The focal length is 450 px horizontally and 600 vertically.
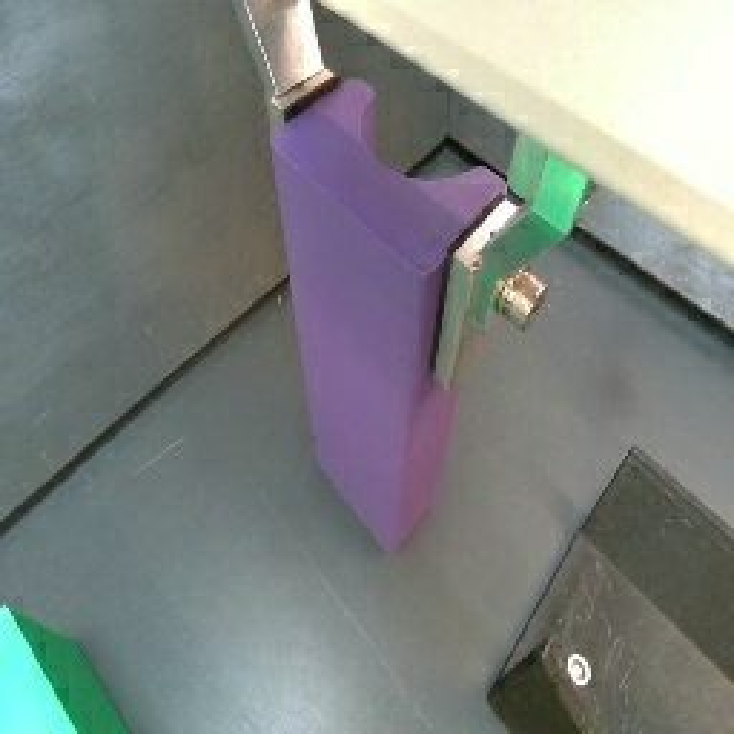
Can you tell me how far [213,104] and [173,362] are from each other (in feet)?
0.391

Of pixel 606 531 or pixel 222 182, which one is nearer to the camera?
pixel 606 531

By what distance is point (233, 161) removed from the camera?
276 millimetres

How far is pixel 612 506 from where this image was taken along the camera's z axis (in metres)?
0.211

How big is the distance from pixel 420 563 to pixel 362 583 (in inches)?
1.16

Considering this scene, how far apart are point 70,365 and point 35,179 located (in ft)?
0.240

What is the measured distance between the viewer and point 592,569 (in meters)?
0.212

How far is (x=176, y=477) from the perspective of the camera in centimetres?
24.4

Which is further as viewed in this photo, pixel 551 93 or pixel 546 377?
pixel 546 377

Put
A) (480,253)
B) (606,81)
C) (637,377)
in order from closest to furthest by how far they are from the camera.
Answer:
(606,81) → (480,253) → (637,377)

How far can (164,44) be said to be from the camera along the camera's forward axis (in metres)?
0.254

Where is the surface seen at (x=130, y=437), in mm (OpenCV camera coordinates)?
(-131, 30, 255)

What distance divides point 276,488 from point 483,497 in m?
0.110

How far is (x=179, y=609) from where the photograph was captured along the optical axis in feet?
0.701

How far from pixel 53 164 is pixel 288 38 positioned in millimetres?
172

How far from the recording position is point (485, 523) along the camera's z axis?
230 mm

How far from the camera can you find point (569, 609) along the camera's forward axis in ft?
0.669

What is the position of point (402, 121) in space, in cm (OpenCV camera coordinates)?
(3.4, -14.0, 33.9)

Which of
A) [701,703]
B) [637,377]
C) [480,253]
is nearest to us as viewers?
[480,253]

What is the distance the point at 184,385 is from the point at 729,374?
12.97 inches

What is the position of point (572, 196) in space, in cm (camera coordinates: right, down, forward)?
(4.3, -2.6, 8.9)

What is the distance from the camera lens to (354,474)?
8.16 inches
